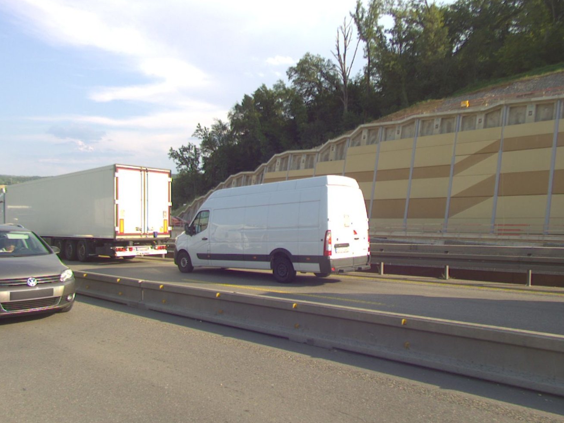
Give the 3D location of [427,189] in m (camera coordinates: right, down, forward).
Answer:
(17.32, -2.52, 51.93)

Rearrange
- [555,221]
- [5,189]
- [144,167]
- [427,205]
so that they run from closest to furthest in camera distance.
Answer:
[144,167] → [5,189] → [555,221] → [427,205]

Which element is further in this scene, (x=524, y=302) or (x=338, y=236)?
(x=338, y=236)

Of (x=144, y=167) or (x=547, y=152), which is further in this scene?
(x=547, y=152)

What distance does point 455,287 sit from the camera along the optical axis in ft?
34.2

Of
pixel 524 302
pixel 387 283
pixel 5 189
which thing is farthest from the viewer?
pixel 5 189

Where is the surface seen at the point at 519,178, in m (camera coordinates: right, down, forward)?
(25.01, -3.36, 45.88)

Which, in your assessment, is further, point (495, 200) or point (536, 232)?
point (495, 200)

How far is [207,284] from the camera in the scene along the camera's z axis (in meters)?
11.4

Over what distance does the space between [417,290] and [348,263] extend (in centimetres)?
178

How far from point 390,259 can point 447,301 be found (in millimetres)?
3950

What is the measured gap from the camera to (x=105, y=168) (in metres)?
17.4

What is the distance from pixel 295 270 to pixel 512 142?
145ft

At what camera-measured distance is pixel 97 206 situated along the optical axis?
17.8m

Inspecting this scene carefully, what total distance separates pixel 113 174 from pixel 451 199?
42.1 meters

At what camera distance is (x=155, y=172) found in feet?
59.6

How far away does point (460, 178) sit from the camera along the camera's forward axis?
49714mm

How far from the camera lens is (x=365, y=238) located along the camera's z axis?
1159 cm

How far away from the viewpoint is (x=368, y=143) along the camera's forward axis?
59234 millimetres

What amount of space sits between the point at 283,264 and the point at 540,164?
1703 inches

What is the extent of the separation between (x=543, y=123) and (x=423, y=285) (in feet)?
142

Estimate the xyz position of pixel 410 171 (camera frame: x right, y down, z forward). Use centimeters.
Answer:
(1584, -474, 5374)

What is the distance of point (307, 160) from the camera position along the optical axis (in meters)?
65.4
